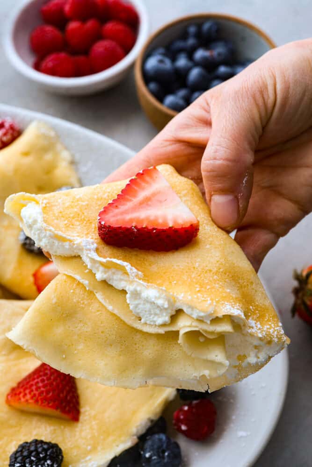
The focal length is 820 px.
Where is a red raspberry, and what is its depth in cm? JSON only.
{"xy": [196, 419], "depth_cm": 39.8}
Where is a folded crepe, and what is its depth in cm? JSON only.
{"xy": [143, 298], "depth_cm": 32.6}
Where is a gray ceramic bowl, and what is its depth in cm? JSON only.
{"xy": [173, 30], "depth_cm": 52.0}
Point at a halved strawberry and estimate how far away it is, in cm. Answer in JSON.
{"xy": [147, 216], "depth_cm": 33.4}
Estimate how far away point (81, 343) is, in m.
0.34
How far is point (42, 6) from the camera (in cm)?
54.1
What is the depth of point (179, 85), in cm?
51.0
